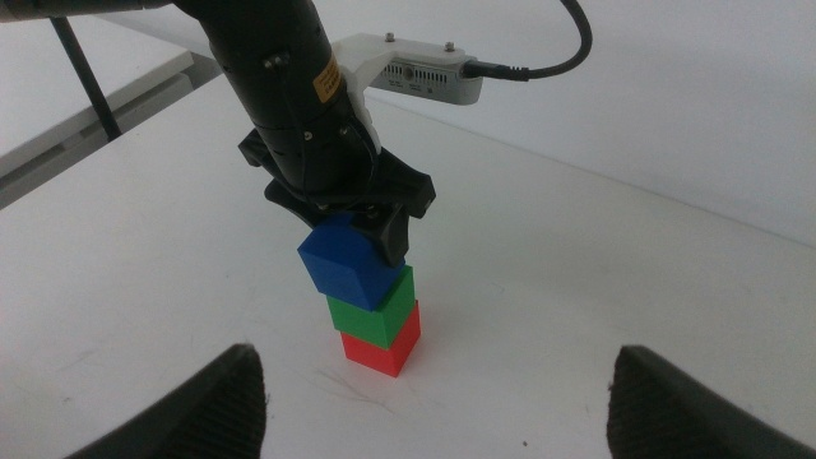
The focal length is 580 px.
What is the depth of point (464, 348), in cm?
51.8
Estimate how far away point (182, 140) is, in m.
0.743
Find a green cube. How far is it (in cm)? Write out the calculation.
Pixel: (375, 325)
Edge pixels: (340, 330), (414, 299)
Apparent size = sqrt((414 - 340)^2 + (330 - 299)^2) = 80 px
True size: about 6.6 cm
Distance from the camera = focal length * true size / apparent size = 580 * 6.6 / 80 = 47.9 cm
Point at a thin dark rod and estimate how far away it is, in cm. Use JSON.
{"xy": [72, 42], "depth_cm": 70.9}
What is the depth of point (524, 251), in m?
0.596
